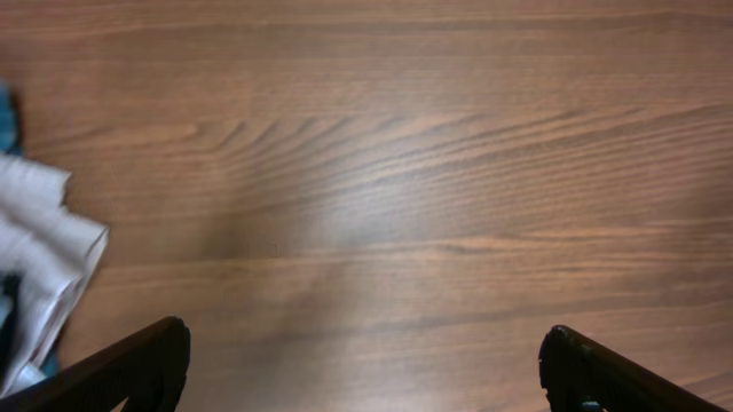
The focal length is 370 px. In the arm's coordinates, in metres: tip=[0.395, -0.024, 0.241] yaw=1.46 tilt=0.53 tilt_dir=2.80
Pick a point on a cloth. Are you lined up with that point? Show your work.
Cloth: pixel (64, 236)
Spot straight below the gripper: (329, 259)
Offset right in the picture ~ -0.211 m
Offset up in the picture ~ 0.020 m
Picture right, in the arm's axes = (cos(yaw), sin(yaw)) = (cos(1.46), sin(1.46)) = (0.111, 0.994)
Picture up, in the arm's axes = (-sin(yaw), cos(yaw)) = (-0.994, 0.111)
Move = offset right * picture right + offset up * picture up = -0.211 * (0.111, 0.994) + 0.020 * (-0.994, 0.111) = (-0.043, -0.208) m
Target = tip + move = (0.395, -0.024) + (-0.043, -0.208) = (0.352, -0.232) m
Distance to move = sqrt((-0.043)**2 + (-0.208)**2) = 0.212 m
Lined up (within 0.02 m)? 0.212 >= 0.02, so no
